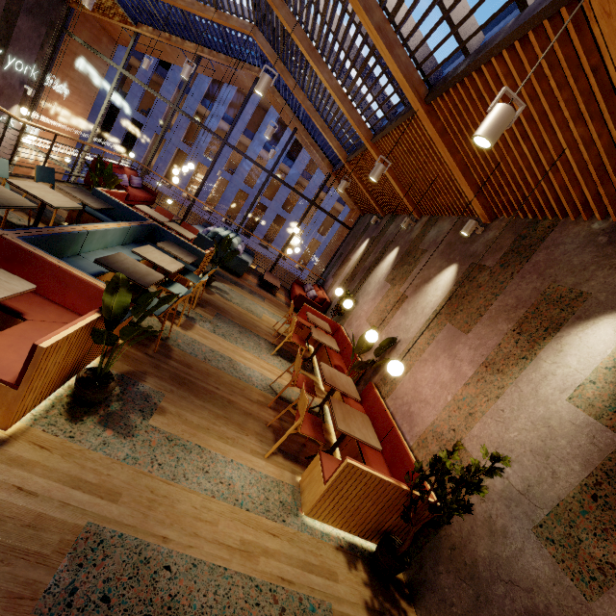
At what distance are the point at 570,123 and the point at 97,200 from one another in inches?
266

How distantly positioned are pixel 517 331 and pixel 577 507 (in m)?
1.78

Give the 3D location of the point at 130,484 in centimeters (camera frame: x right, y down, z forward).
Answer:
(-140, 139, 242)

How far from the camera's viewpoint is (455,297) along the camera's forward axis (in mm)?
4797

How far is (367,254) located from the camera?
962cm

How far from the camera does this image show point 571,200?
3566mm

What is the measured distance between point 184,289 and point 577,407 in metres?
5.18

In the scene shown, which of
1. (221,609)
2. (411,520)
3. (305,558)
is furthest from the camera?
(411,520)

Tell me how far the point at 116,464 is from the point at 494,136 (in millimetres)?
3753

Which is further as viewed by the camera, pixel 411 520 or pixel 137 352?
pixel 137 352

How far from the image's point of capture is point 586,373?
8.87 ft

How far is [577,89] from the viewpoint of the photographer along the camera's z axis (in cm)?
263

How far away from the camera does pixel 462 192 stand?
17.4ft

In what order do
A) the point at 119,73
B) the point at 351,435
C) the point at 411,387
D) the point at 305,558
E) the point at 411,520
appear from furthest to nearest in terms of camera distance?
the point at 119,73 → the point at 411,387 → the point at 351,435 → the point at 411,520 → the point at 305,558

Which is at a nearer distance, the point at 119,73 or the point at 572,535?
the point at 572,535

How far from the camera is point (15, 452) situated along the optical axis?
2164mm

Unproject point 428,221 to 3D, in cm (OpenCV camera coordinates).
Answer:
(275, -196, 702)

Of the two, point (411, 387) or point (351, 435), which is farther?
point (411, 387)

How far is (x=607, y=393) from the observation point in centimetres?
250

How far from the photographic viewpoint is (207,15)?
26.8 ft

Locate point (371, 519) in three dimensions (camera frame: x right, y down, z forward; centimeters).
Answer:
(65, 219, 320)

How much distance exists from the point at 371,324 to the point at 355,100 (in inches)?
193

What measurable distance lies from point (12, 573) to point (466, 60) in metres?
5.77
